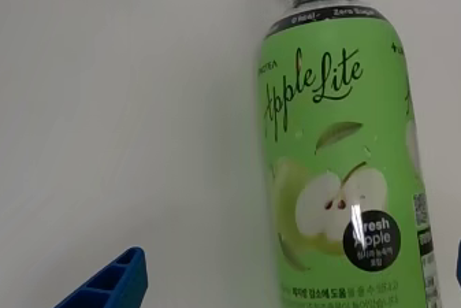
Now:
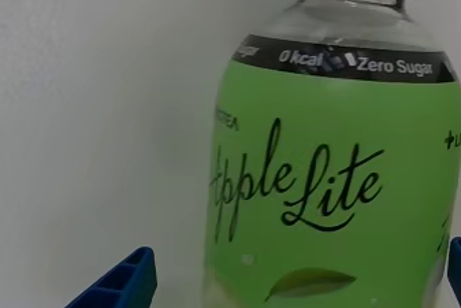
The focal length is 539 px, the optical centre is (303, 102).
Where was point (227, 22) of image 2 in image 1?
[248, 42]
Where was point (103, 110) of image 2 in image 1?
[182, 102]
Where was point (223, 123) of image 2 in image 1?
[266, 70]
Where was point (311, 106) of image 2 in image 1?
[315, 35]
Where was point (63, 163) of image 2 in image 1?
[162, 139]
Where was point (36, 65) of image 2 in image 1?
[140, 76]
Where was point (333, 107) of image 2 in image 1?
[326, 33]
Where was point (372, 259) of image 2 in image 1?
[369, 112]
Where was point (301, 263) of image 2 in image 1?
[330, 122]
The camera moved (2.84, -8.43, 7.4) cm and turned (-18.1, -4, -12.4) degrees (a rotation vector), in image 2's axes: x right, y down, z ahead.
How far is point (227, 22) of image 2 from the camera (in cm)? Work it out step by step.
Same point in image 1: (248, 42)
Lens distortion: small
Without the rotation = (248, 42) rotated by (18.1, 4, 12.4) degrees = (317, -149)
Shift in y = -149 - 22 = -171 px
Pixels from centre = -149 - 102 = -251 px
Depth = (focal length * move down - pixels from centre * move ahead) / shift = (539 * (-8.43) - (-251) * 7.4) / (-171) = (-4543.77 - (-1857.4)) / (-171) = -2686.37 / (-171) = 15.7 cm
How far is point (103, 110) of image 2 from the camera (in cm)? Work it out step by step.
Same point in image 1: (182, 102)
Lens distortion: small
Without the rotation = (182, 102) rotated by (18.1, 4, 12.4) degrees = (237, -96)
Shift in y = -96 - 110 = -206 px
Pixels from centre = -96 - 102 = -198 px
Depth = (focal length * move down - pixels from centre * move ahead) / shift = (539 * (-8.43) - (-198) * 7.4) / (-206) = (-4543.77 - (-1465.2)) / (-206) = -3078.57 / (-206) = 14.9 cm
